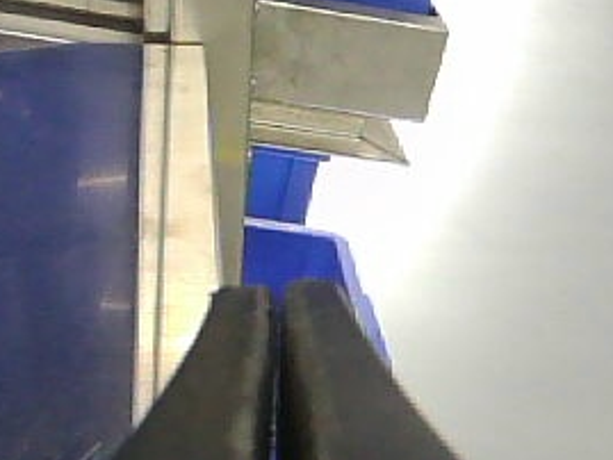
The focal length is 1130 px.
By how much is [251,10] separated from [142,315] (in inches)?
10.86

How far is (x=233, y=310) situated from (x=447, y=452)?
0.101ft

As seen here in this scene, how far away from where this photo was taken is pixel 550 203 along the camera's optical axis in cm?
215.1

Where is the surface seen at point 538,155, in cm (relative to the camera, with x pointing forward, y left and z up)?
(231.8, -47.4, 15.2)

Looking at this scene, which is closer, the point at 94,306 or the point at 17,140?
the point at 94,306

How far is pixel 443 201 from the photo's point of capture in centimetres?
212.9

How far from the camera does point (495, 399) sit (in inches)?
64.75

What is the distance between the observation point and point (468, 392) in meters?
1.66

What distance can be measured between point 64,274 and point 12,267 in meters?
0.02

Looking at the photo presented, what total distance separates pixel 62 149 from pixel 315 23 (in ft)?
0.77

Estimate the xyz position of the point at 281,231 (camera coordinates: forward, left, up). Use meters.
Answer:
(1.244, 0.027, -0.001)

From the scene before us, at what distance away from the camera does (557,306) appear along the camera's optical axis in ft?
6.09

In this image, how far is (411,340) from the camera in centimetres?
175.3

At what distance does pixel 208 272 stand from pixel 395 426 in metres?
0.35

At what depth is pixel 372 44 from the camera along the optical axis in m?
0.71

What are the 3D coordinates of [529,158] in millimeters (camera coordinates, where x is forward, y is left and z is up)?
(2304, -453, 147)

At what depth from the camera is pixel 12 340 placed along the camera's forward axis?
15.53 inches

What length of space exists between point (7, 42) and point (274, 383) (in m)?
0.57

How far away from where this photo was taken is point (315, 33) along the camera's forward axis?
706mm
